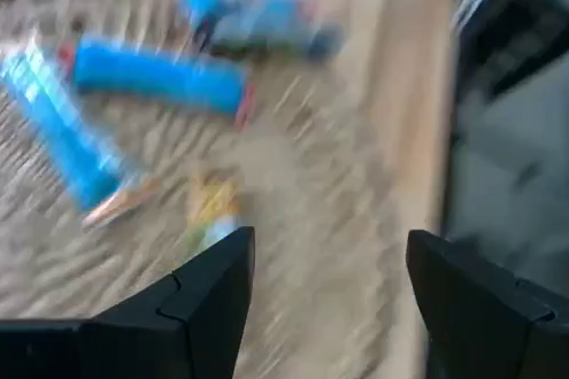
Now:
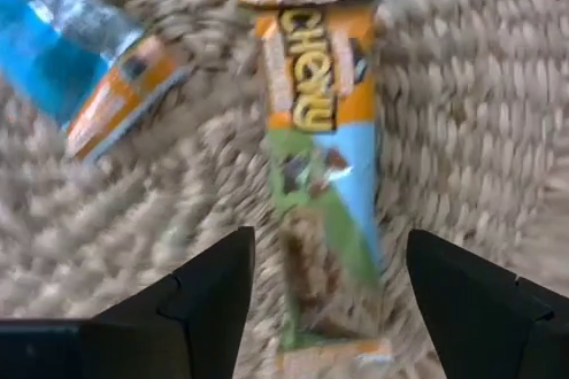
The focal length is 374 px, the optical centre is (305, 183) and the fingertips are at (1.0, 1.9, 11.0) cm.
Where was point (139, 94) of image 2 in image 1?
[126, 205]
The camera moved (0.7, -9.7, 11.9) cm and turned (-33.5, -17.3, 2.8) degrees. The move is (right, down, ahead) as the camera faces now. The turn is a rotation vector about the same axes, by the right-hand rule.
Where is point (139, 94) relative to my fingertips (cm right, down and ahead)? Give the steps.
Match in image 1: (126, 205)
Lens distortion: small
Corrected for the turn = (126, 205) rotated by (33.5, 17.3, -2.8) degrees = (234, -19)
Disparity in y = -19 - 94 = -113 px
Pixels from centre = -19 - 183 = -202 px
Depth = (focal length * move down - pixels from centre * move ahead) / disparity = (374 * (-9.7) - (-202) * 11.9) / (-113) = (-3627.8 - (-2403.8)) / (-113) = -1224 / (-113) = 10.8 cm
Right of the camera = (x - centre x) * depth / focal length = (139 - 305) * 10.8 / 374 = -4.8 cm
Down from the camera = (y - centre y) * depth / focal length = (94 - 183) * 10.8 / 374 = -2.6 cm
Offset = (right, down, depth) - fingertips = (-4.8, -2.6, 10.8) - (1.0, 1.9, 11.0) = (-5.8, -4.5, -0.2) cm
Would closing now pinch that exact spot? no
